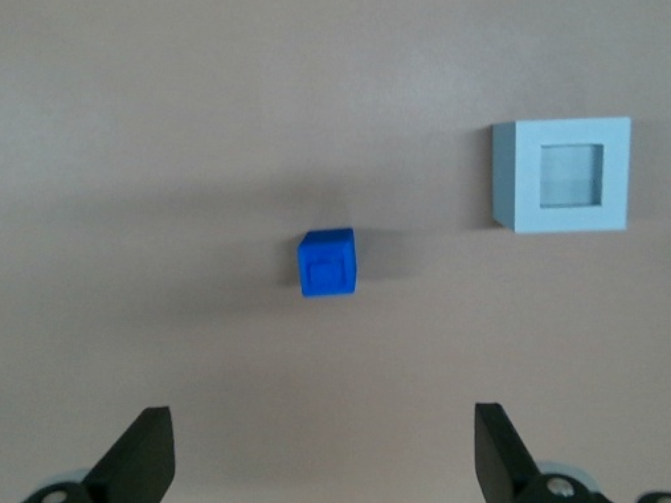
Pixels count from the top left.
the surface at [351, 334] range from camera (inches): 20.6
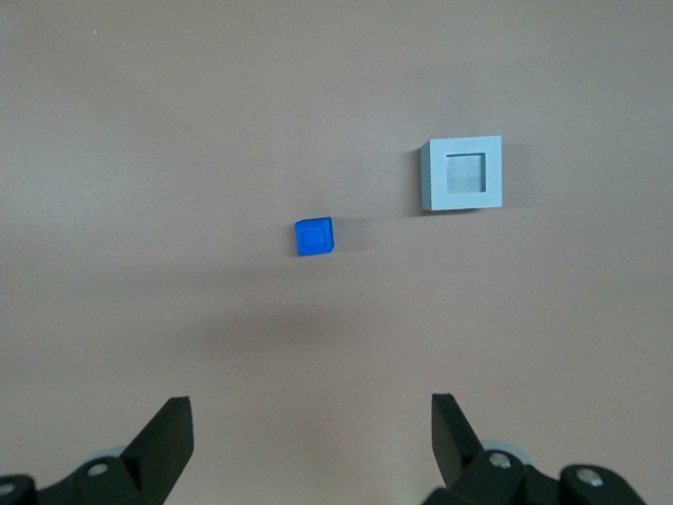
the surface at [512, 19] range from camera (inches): 22.3
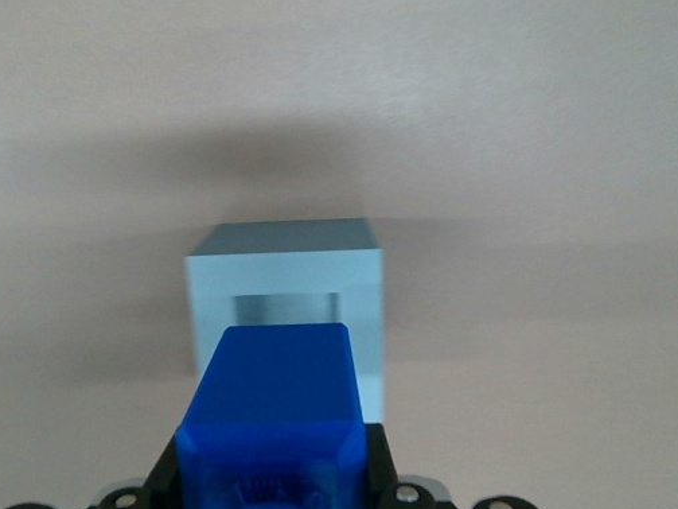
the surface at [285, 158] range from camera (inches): 12.0
